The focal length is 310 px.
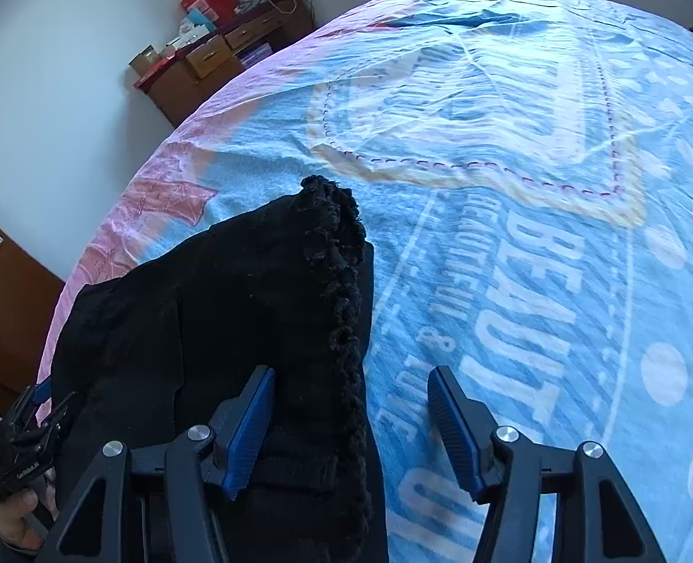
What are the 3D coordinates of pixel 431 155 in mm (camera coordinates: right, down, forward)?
(58, -87, 197)

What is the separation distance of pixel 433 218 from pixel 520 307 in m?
0.071

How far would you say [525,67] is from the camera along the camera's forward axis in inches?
8.76

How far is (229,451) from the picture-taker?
0.071 meters

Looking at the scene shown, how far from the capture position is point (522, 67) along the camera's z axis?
0.224 metres

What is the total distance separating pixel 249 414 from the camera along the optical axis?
3.51 inches

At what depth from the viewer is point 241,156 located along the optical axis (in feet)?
0.962

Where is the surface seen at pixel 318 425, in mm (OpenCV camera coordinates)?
(-10, 53, 105)

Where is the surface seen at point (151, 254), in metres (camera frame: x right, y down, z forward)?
(-0.197, -0.029, 0.270)

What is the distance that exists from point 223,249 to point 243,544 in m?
0.137

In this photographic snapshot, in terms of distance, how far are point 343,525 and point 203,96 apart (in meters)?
1.768

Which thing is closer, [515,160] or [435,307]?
[435,307]

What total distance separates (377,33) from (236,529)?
2.045ft

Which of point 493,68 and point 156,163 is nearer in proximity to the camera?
point 493,68

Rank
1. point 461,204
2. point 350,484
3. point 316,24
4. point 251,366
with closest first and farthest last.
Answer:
point 350,484
point 251,366
point 461,204
point 316,24

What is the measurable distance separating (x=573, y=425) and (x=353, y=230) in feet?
0.416

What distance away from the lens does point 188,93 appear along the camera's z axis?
1303 millimetres

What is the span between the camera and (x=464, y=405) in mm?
89

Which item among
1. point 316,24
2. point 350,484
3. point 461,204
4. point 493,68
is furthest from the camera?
point 316,24

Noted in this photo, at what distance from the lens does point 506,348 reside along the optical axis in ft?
0.390

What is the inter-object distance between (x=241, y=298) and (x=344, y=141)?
17.3cm

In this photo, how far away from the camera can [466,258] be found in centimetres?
14.8

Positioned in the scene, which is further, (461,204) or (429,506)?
(461,204)
